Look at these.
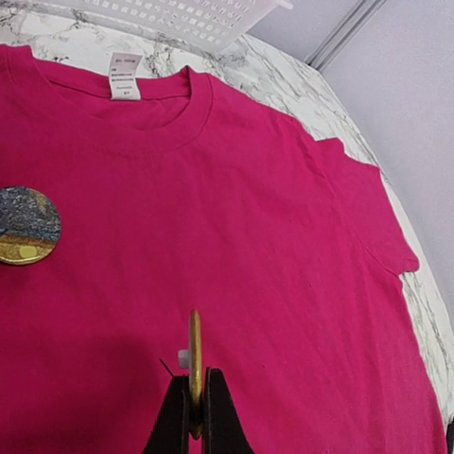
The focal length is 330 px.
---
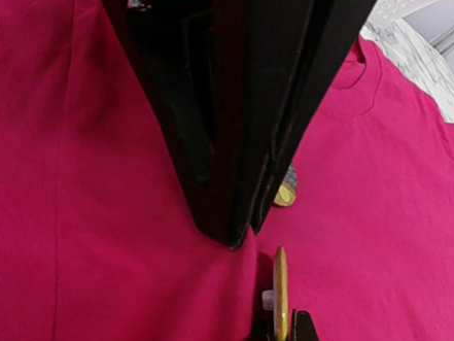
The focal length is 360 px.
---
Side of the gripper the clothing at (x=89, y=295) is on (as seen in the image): left
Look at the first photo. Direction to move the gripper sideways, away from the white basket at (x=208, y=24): left.
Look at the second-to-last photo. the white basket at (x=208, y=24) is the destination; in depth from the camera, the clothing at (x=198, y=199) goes farther
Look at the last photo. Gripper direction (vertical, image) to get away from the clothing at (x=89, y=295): down.
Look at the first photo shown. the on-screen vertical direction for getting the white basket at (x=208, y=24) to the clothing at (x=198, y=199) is down
